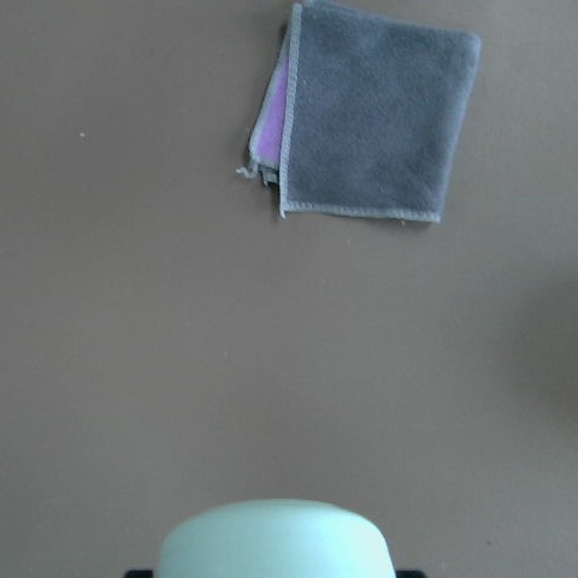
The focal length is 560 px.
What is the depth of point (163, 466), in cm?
38.5
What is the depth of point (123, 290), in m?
0.39
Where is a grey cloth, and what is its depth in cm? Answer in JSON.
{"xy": [381, 84], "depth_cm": 36.0}
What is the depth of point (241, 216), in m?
0.38
